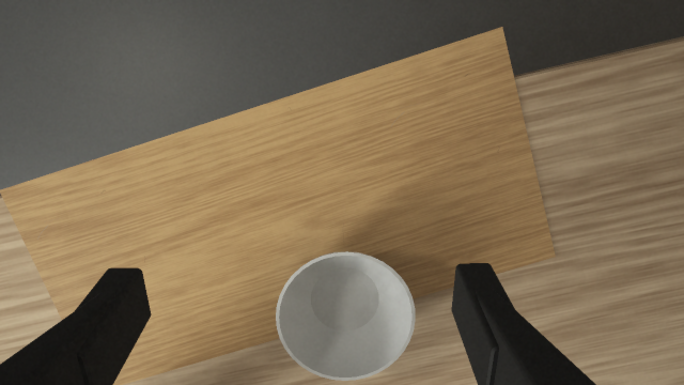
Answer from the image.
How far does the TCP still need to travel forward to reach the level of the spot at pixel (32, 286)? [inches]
11.0 inches ahead.
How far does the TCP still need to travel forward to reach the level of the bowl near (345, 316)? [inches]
10.6 inches ahead.
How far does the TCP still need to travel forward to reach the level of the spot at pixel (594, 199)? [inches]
11.6 inches ahead.
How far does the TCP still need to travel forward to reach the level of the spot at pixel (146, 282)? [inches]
11.0 inches ahead.
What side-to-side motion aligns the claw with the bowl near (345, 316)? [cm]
Around 1.8 centimetres right.
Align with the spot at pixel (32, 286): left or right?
Left.
